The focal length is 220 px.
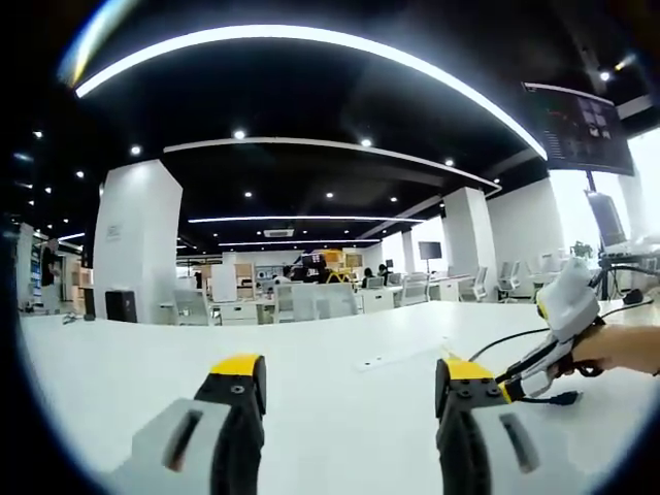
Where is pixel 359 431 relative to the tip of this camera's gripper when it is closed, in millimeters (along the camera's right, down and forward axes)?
(18, 163, 72)

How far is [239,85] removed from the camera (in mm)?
1593

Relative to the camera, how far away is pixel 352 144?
107.72 inches

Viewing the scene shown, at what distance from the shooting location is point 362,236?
610.0cm

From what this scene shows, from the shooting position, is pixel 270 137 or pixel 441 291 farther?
pixel 441 291

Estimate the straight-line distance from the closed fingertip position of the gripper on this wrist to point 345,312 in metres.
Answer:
1.45

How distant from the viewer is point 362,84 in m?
1.86

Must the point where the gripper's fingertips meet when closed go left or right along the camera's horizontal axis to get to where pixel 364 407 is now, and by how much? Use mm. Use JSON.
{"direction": "right", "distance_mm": 28}

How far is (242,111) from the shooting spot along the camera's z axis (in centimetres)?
202.2

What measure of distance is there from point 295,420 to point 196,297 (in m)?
2.23

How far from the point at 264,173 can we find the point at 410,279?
302.3cm

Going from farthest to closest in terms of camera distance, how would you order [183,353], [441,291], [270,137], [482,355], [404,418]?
[441,291], [270,137], [183,353], [482,355], [404,418]

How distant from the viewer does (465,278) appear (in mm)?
3122

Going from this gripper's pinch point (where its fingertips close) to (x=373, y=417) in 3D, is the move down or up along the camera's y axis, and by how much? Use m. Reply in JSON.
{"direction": "down", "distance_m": 0.165}

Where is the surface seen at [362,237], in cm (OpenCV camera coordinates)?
(44.9, -44.5, 609.8)

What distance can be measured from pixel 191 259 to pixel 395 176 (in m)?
6.03

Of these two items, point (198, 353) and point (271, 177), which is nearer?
point (198, 353)

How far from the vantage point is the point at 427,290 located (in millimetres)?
2805

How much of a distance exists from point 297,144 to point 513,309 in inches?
125.69

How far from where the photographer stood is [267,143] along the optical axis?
8.971ft

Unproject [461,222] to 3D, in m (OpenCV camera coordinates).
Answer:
(2.448, -0.667, 4.140)

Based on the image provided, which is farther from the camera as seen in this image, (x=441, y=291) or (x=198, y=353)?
(x=441, y=291)

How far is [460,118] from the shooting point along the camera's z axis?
89.62 inches

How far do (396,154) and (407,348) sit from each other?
10.321ft

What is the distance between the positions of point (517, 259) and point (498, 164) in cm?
225.5

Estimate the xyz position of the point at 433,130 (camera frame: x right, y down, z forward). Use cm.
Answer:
(127.8, -180.6, 263.5)

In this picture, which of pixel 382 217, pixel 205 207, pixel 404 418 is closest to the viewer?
pixel 404 418
